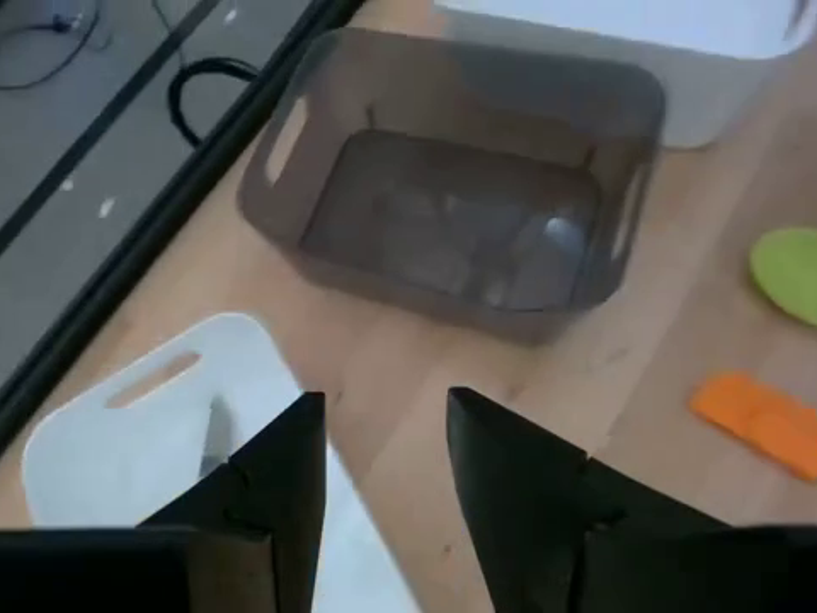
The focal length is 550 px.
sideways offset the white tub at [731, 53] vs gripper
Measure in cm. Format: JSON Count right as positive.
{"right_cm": 18.1}
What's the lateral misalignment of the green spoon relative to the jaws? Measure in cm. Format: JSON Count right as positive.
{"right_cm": 24.5}
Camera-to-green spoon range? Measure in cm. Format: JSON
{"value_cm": 28.9}
